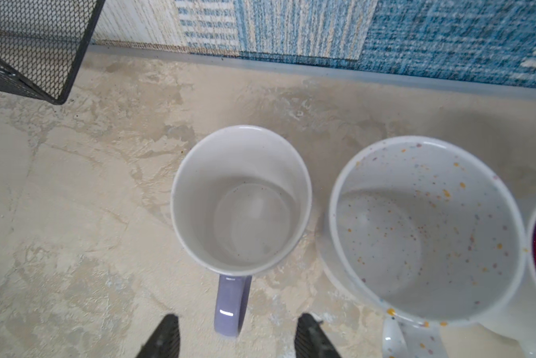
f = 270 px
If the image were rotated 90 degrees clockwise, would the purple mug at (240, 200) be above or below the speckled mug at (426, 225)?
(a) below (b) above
b

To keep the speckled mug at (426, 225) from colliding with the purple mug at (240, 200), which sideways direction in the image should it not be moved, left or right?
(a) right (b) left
b

